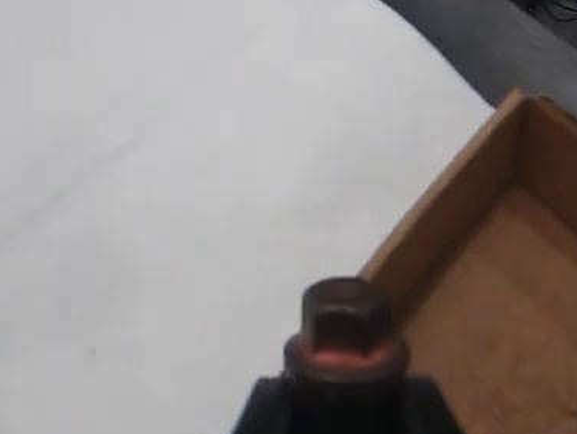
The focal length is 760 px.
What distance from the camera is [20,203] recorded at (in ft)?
1.035

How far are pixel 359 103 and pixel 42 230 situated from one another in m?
0.144

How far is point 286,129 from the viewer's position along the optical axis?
0.338m

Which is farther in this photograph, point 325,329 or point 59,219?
point 59,219

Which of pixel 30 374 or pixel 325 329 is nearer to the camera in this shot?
pixel 325 329

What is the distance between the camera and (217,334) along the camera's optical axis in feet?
0.924

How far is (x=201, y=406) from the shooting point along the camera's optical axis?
266mm

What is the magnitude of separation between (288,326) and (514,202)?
0.350 feet

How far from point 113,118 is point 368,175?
11.5 centimetres

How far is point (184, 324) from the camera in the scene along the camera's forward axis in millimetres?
284

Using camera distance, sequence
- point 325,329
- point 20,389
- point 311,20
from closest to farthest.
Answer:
point 325,329, point 20,389, point 311,20

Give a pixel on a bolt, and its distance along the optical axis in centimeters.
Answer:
(344, 320), 10.8 centimeters

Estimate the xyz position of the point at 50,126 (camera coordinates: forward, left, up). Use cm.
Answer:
(34.0, 10.2, 3.9)

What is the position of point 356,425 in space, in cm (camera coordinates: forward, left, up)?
(10.5, -0.9, -2.8)

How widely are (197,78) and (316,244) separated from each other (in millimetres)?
106

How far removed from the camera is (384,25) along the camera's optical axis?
1.229 feet

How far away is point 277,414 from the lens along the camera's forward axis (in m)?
0.106

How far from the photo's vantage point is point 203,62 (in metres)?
0.363
